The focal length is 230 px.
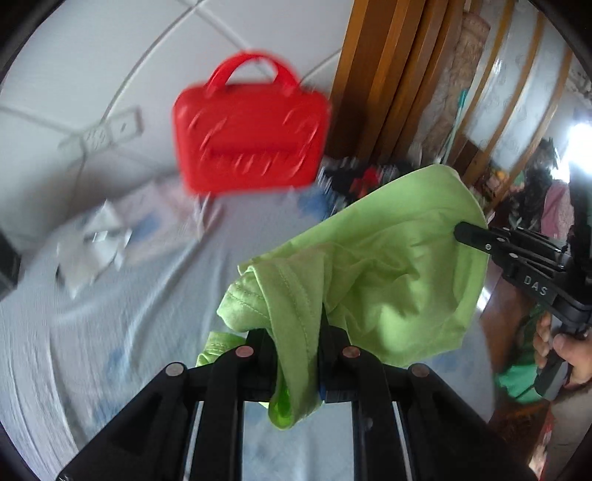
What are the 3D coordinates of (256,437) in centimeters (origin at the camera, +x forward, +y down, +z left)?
(24.1, 28.2, 5.6)

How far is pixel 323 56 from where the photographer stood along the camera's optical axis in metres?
0.548

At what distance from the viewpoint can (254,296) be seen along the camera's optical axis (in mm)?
105

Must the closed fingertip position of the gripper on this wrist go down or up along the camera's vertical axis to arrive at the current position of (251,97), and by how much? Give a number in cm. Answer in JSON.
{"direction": "up", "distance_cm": 30.6}

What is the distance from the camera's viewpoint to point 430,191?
0.530ft

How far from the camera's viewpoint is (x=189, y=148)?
1.225 ft

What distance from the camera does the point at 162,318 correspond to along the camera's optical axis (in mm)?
323

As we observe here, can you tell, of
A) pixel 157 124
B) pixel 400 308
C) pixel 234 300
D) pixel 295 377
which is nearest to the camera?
pixel 295 377

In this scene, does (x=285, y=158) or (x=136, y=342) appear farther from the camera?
(x=285, y=158)

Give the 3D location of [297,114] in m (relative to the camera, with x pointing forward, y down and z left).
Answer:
(0.379, -0.252, -0.006)

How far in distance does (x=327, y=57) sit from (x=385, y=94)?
0.809 ft

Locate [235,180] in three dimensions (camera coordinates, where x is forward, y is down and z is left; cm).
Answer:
(46.2, -14.2, 12.7)

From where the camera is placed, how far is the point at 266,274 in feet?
0.342

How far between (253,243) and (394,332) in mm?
339

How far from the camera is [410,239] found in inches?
6.22

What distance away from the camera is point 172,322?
0.324 m

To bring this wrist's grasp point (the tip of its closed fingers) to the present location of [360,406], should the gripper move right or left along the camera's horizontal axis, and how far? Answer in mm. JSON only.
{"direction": "right", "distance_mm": 20}

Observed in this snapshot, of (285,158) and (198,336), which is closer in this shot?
(198,336)

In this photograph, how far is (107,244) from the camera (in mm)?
379

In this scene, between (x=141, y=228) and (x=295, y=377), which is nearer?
(x=295, y=377)

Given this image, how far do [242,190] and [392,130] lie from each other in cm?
71.8

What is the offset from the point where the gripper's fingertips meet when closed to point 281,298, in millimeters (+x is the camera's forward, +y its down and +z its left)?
(-32, -12, 5)

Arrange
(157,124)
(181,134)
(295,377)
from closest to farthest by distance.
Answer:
(295,377) < (181,134) < (157,124)

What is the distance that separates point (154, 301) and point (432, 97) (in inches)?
49.97

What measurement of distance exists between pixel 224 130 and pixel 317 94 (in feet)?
0.630

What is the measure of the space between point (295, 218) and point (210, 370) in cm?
43.6

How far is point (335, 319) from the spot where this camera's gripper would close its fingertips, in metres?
0.029
